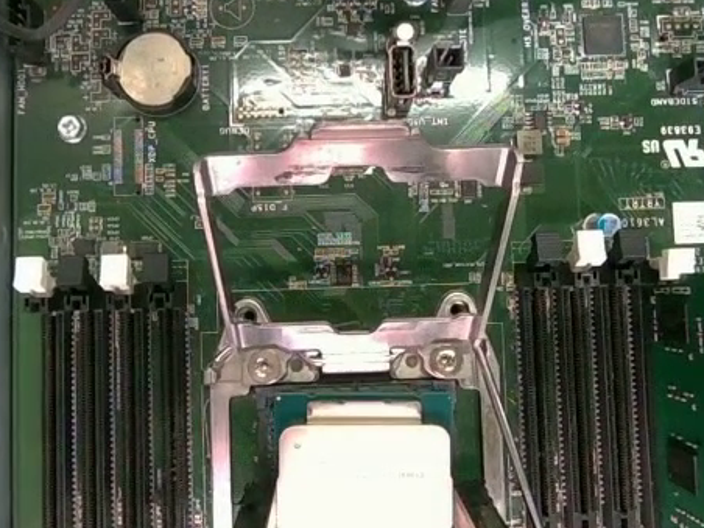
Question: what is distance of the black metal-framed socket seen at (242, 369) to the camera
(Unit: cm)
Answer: 15.8

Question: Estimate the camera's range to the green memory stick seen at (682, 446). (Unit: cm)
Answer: 14.9

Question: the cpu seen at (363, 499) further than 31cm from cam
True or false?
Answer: False

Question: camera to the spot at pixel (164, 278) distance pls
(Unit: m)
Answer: 0.147

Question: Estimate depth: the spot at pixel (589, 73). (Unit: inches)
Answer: 6.7

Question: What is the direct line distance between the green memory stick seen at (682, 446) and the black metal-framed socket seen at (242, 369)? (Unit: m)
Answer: 0.108

